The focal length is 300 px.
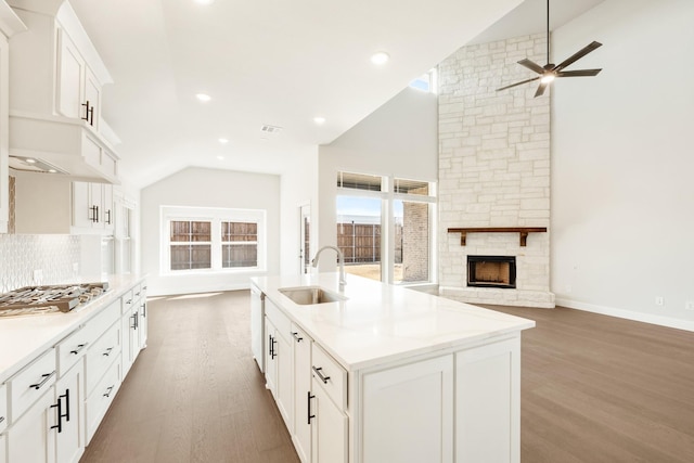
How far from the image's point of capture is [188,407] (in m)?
2.30

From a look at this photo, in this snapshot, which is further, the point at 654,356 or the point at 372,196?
the point at 372,196

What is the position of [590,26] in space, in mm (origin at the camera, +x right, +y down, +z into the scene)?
(4076, -3431, 4973)

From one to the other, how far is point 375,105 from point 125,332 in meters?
3.37

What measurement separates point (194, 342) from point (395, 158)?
4503mm

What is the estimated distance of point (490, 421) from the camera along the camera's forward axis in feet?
4.66

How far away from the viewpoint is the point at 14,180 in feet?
6.84

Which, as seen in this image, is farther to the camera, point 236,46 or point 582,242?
point 582,242

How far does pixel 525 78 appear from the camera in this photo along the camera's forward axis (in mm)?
5598

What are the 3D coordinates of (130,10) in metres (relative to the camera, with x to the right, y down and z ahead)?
(-1.38, -1.41, 1.90)

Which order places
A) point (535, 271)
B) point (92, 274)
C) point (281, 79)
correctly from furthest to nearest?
point (535, 271), point (92, 274), point (281, 79)

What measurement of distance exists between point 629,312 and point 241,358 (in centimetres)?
561

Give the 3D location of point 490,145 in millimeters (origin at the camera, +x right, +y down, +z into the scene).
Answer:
(2812, -1676, 5812)

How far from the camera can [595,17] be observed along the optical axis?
490cm

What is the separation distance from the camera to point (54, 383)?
140 centimetres

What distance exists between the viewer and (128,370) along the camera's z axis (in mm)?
2783

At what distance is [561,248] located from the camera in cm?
536

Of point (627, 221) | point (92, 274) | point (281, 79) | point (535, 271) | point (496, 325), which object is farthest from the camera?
point (535, 271)

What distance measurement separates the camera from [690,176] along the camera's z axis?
398cm

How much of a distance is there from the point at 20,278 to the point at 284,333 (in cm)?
212

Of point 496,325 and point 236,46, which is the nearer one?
point 496,325

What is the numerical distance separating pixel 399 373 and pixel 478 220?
5.30m

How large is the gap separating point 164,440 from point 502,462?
201cm
